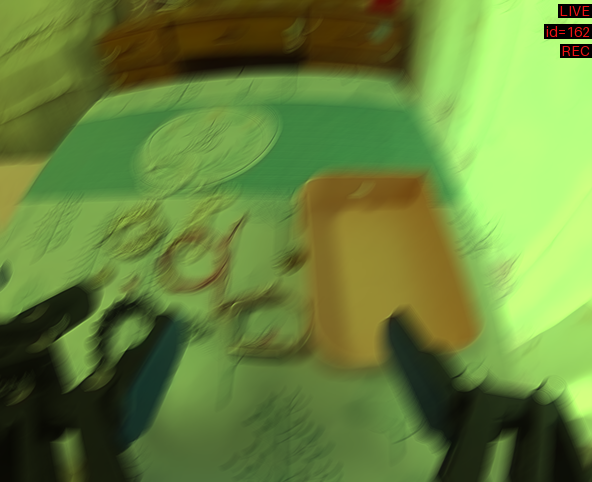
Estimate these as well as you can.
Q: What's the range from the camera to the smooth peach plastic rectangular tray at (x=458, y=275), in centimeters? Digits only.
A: 22.6
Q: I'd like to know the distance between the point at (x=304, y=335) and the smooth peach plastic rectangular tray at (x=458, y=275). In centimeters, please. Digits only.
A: 13.7
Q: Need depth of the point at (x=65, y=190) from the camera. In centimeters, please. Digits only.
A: 36.0
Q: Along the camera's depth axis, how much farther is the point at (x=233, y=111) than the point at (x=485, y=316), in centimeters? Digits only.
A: 21.1
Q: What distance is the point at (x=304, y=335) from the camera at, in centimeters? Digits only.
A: 24.2
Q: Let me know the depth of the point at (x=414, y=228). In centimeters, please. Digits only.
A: 30.3
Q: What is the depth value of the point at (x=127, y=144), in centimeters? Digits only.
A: 41.8
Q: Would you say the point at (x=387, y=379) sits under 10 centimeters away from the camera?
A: no
